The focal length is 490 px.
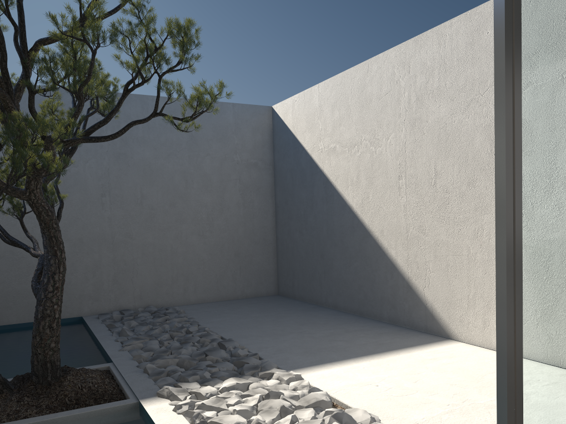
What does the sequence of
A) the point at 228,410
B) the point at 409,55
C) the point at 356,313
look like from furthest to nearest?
the point at 356,313, the point at 409,55, the point at 228,410

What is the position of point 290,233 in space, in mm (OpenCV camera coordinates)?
(108, 306, 6824)

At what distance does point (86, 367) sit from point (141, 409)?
43.0 inches

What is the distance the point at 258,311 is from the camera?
5.90m

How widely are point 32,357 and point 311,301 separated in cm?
385

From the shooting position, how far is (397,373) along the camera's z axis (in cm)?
338

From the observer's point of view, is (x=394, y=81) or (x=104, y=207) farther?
(x=104, y=207)

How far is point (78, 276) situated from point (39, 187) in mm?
3085

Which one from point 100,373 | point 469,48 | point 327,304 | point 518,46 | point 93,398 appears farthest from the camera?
point 327,304

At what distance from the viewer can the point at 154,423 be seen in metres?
2.65

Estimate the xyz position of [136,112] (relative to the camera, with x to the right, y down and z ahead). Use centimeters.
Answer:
(-186, -125, 634)

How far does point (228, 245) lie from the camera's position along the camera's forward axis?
6859mm

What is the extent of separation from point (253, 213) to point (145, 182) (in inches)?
61.9

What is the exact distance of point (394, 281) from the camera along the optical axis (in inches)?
194

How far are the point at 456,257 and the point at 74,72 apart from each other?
3.25 metres

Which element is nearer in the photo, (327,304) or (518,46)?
(518,46)

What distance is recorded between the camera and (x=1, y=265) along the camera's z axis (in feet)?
18.3

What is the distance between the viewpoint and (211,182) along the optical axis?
678 centimetres

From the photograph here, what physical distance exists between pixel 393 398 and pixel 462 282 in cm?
163

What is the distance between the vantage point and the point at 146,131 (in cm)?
639

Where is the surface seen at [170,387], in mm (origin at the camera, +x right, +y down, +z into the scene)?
(-722, 1124, 3072)

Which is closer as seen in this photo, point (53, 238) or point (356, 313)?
point (53, 238)

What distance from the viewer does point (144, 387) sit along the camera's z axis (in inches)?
128
